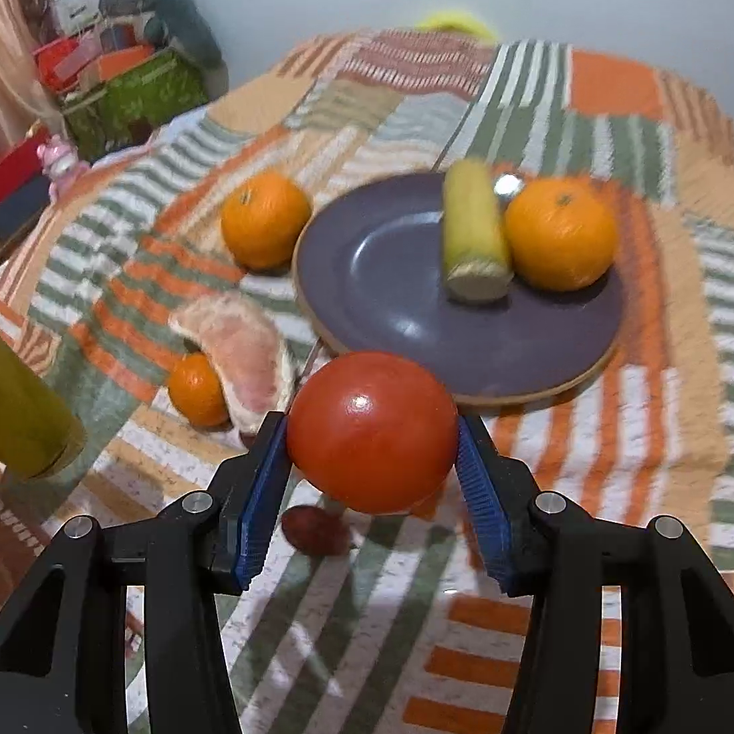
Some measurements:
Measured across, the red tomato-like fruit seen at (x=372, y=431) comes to 4.5 centimeters.
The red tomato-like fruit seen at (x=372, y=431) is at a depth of 9.8 centimeters.
